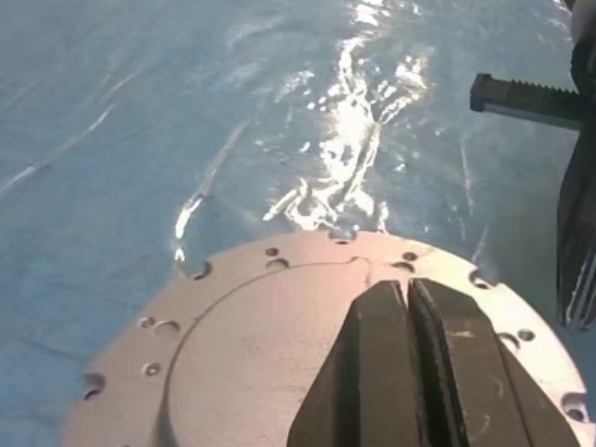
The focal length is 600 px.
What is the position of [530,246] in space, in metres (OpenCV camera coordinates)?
(0.094, 0.010, 0.231)

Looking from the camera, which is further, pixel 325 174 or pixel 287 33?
pixel 287 33

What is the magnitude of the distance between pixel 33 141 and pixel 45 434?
13.7cm

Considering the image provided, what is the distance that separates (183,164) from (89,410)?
0.454 feet

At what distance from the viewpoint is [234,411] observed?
0.335 ft

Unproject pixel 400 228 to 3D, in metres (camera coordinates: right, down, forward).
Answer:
(0.041, 0.002, 0.231)

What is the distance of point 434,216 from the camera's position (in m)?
0.240

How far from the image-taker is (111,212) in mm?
213

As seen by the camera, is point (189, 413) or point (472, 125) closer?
point (189, 413)

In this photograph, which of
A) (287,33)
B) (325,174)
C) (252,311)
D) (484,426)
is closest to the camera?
(484,426)

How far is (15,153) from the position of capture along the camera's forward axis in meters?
0.232

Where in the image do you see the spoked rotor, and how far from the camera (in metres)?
(245, 407), 0.103 metres

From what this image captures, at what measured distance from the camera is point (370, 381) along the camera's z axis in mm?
72

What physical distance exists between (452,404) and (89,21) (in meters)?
0.332

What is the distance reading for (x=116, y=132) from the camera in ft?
0.834

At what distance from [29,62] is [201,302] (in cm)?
20.4

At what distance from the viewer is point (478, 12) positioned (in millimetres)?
467

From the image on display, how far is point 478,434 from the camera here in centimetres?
6.4
